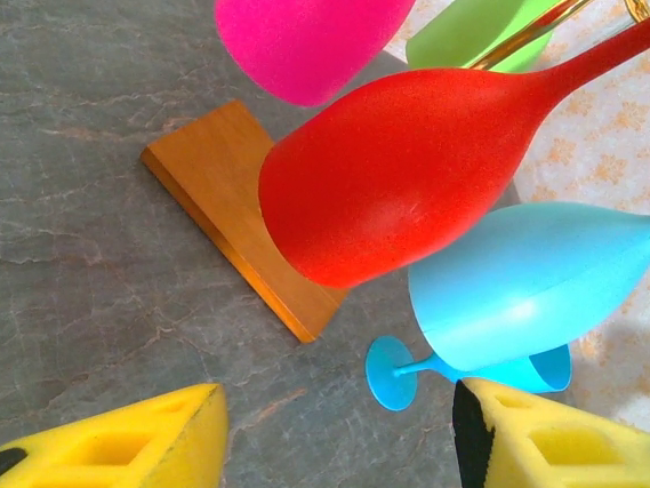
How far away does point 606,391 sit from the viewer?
72.9 centimetres

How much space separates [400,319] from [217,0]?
14.79 inches

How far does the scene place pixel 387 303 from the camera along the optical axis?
501 millimetres

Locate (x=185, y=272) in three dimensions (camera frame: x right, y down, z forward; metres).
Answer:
(-0.110, 0.023, 0.360)

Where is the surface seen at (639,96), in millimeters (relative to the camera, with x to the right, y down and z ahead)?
(540, -253, 747)

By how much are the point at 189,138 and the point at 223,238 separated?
91 millimetres

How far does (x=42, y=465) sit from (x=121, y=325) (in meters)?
0.272

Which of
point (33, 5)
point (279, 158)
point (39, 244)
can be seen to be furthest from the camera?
point (33, 5)

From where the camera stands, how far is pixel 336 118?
0.173 meters

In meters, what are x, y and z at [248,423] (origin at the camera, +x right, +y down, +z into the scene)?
(-0.058, 0.137, 0.347)

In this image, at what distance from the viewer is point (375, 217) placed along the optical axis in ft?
0.555

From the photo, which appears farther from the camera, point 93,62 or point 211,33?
point 211,33

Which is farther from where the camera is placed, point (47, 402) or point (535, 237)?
point (47, 402)

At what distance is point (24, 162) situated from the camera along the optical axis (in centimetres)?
31.2

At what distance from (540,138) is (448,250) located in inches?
29.91

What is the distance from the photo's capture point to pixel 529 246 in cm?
21.1

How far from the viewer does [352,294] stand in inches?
18.52

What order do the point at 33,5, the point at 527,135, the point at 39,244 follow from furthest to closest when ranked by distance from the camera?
the point at 33,5
the point at 39,244
the point at 527,135

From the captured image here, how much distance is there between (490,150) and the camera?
151mm

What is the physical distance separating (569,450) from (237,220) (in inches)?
13.36

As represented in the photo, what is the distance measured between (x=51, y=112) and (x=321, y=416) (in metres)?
0.324

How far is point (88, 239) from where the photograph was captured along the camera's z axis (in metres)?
0.321

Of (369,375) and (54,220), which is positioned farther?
(369,375)
